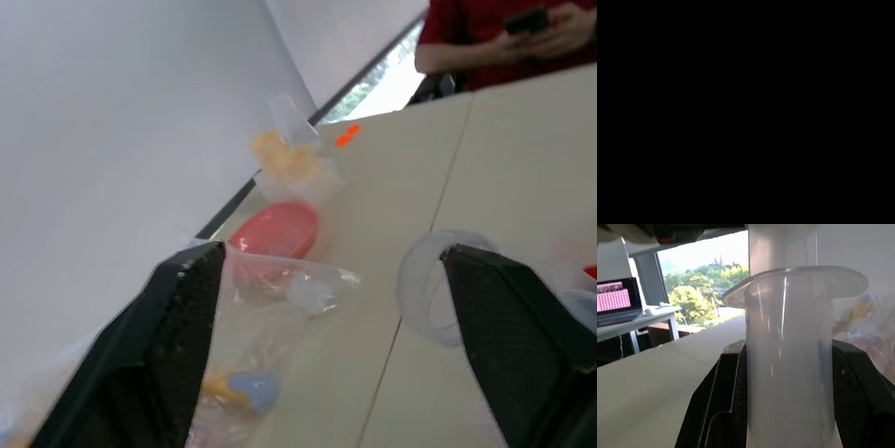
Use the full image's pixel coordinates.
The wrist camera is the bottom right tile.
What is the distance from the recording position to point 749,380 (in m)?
0.084

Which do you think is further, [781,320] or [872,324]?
[872,324]

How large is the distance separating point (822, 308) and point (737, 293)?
0.107ft

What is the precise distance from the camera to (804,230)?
0.293 feet

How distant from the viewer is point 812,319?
7.8 centimetres

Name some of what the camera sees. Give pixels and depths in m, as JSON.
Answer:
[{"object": "syringe", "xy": [786, 347], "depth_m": 0.077}]

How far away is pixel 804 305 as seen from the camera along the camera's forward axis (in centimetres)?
7.8

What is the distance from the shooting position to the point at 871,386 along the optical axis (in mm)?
62

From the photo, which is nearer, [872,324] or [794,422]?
[794,422]

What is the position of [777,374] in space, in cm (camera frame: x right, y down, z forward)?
(1.1, 1.3, 7.7)

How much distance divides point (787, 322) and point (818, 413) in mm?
32

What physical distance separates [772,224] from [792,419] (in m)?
0.073

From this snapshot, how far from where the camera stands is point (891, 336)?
338 millimetres

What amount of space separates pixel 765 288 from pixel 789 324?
16mm

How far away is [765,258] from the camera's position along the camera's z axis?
0.091 metres

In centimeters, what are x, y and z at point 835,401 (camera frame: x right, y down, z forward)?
(3.1, 2.3, 7.9)

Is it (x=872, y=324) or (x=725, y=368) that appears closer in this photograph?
(x=725, y=368)

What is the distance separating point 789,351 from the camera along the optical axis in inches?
3.01
